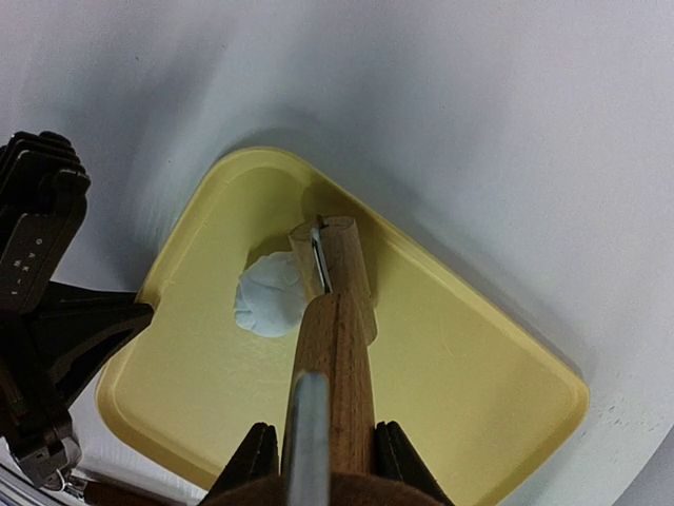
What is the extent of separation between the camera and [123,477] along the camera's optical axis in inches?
8.99

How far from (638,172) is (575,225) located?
72 mm

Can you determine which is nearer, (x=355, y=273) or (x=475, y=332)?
(x=355, y=273)

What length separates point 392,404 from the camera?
0.211 m

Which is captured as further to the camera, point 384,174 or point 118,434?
point 118,434

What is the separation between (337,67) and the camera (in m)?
0.168

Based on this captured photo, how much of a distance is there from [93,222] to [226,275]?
8.9 centimetres

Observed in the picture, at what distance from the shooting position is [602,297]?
20.3 cm

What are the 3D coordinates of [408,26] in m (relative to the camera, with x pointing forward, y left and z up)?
(0.163, -0.041, 0.119)

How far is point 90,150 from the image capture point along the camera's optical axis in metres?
0.172

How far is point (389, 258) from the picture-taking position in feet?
0.622

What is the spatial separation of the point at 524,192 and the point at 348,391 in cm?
16.0

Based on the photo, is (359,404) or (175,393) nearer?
(359,404)

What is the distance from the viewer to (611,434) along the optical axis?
238 mm

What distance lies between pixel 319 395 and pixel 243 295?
9.6 centimetres

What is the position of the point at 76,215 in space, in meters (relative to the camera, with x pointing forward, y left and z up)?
(0.083, 0.069, 0.010)

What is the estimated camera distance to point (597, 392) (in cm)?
22.3
